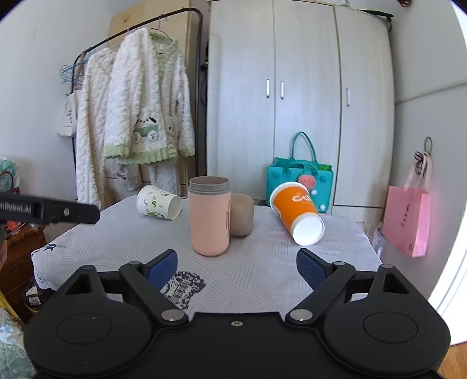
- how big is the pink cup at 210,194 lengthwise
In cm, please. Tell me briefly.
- Roughly 11.8 cm.
